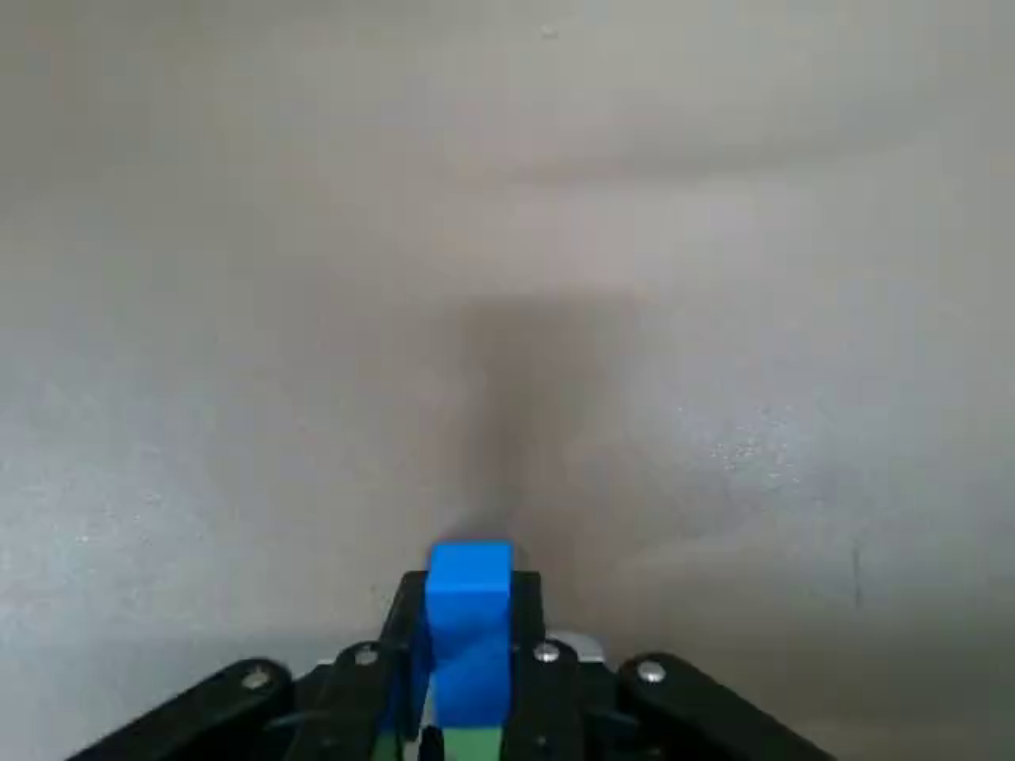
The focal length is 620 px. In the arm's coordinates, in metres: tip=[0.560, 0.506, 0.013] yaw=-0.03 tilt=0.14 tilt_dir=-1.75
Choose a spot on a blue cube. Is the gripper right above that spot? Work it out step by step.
Blue cube: at (470, 588)
Where the gripper would land: (475, 598)
Error right in the image ≈ 0.001 m
Error up in the image ≈ 0.016 m
Image right, in the arm's axes = (cos(yaw), sin(yaw)) = (cos(-0.03), sin(-0.03)) = (1.000, -0.030)
Image up, in the arm's axes = (-sin(yaw), cos(yaw)) = (0.030, 1.000)
Move = error right × image right + error up × image up = 0.001 × (1.000, -0.030) + 0.016 × (0.030, 1.000) = (0.001, 0.016) m
Goal = tip + move = (0.560, 0.506) + (0.001, 0.016) = (0.561, 0.522) m
Length of the move = √(0.001² + 0.016²) = 0.016 m
Lined up (within 0.02 m)? 0.016 < 0.02, so yes
